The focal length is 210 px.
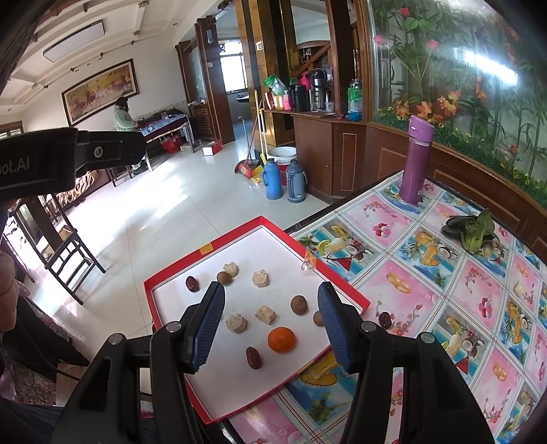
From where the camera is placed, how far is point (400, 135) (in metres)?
1.054

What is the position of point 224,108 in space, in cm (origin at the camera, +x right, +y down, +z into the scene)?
(-81.2, -215.3, 318.1)

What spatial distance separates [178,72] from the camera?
136.19 inches

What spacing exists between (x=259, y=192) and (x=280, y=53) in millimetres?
1467

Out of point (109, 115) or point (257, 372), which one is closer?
point (257, 372)

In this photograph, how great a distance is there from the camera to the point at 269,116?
6.240ft

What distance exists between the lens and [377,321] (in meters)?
0.264

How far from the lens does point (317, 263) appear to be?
32.4cm

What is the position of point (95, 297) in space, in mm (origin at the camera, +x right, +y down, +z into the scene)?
(-1427, 546, 1201)

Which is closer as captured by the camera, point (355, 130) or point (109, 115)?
point (355, 130)

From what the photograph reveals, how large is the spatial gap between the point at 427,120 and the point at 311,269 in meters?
1.260

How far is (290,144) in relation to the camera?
2.137 metres

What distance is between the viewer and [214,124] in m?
3.327

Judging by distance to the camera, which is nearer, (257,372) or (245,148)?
(257,372)

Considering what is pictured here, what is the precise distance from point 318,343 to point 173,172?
10.283 ft

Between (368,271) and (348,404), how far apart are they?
224mm

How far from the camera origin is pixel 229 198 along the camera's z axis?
6.611ft
